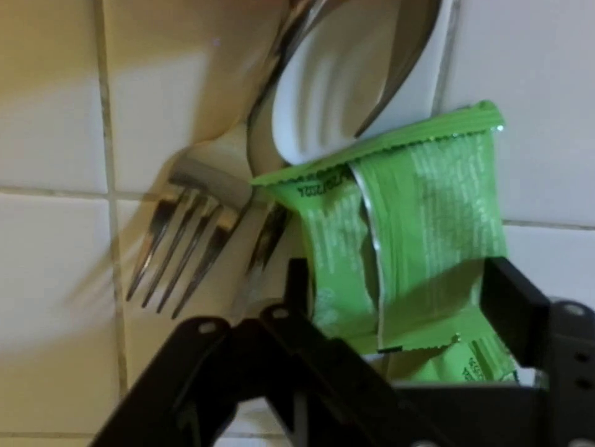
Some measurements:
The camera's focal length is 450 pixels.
Depth estimate for the fork near column 212, row 177, please. [mm] Format: JSON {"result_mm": 155}
What's the as-the-crow-flies distance from the fork near column 212, row 177 to pixel column 141, row 333? [mm] Format: JSON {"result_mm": 76}
So how far is the green sachet near column 430, row 230 from pixel column 441, row 121? [mm] Format: JSON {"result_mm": 35}
Pixel column 335, row 393 vs pixel column 138, row 53, which is nearer the lens? Format: JSON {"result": "pixel column 335, row 393"}
